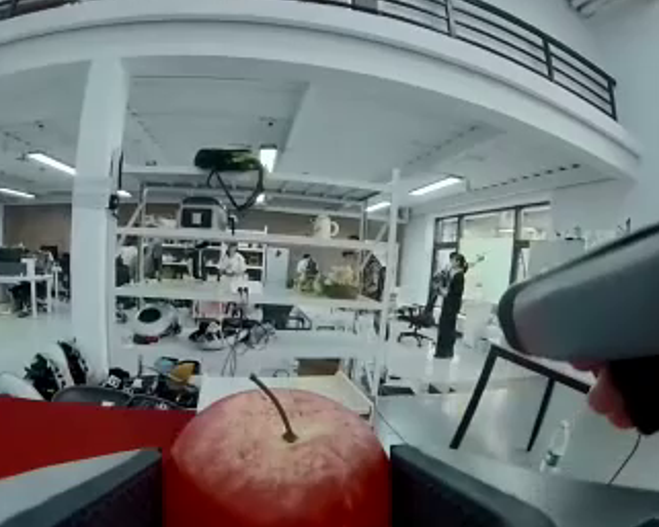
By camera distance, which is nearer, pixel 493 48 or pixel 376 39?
pixel 376 39

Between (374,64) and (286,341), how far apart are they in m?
2.201

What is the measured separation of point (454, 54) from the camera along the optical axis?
221.2 centimetres

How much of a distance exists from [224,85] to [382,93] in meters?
1.463

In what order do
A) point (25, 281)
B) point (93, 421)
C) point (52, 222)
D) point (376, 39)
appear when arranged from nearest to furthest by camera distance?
point (93, 421)
point (376, 39)
point (25, 281)
point (52, 222)

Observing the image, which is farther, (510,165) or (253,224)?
(253,224)

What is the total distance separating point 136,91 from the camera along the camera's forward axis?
8.480 ft

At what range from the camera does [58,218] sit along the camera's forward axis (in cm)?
478.7

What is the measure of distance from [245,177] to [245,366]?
1.367 m

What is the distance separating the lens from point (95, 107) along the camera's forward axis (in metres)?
1.643

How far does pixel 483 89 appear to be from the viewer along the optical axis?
2.379 m

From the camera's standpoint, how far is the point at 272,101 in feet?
9.914

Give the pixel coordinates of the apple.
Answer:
(280, 497)

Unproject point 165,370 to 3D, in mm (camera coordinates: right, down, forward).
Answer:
(-1491, 970, 2462)

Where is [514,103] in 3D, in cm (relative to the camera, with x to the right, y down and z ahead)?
(163.4, -140.9, 247.5)

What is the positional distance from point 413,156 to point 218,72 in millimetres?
3181

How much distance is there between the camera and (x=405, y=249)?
650.0 centimetres

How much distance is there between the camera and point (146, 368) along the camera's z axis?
95.88 inches
